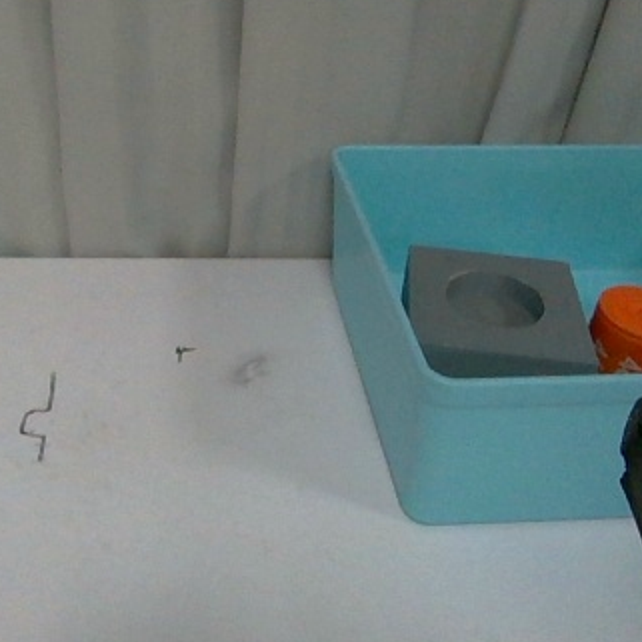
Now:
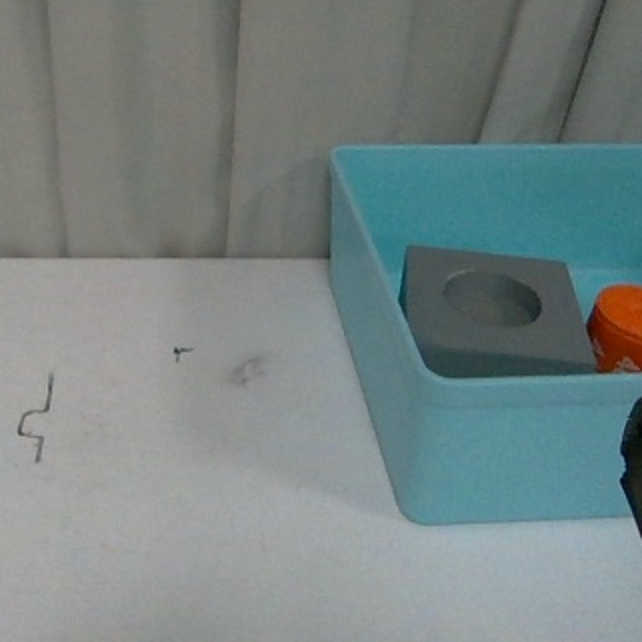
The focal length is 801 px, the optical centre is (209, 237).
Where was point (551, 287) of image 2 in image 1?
[553, 287]
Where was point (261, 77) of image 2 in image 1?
[263, 77]
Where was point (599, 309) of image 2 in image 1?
[601, 309]
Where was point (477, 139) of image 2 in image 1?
[479, 139]
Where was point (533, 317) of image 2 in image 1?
[535, 317]
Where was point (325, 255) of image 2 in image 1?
[327, 254]
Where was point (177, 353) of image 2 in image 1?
[179, 352]
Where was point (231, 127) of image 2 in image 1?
[233, 127]
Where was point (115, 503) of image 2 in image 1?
[116, 502]
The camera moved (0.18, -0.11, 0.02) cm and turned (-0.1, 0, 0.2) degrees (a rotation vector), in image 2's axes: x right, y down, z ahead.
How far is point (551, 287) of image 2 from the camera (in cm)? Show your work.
In image 1: (553, 287)
Lens distortion: small
With the camera's turn undone = (553, 287) rotated by (0.1, 0, -0.2) degrees = (553, 284)
Parallax in y = 284 - 287 = -3 px, too small to triangulate
Estimated depth ≈ 42.8 cm
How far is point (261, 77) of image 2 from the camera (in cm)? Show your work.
In image 1: (263, 77)
Lens distortion: small
With the camera's turn undone = (263, 77) rotated by (0.1, 0, -0.2) degrees = (262, 75)
Parallax in y = 75 - 77 = -2 px, too small to triangulate
Estimated depth ≈ 50.6 cm
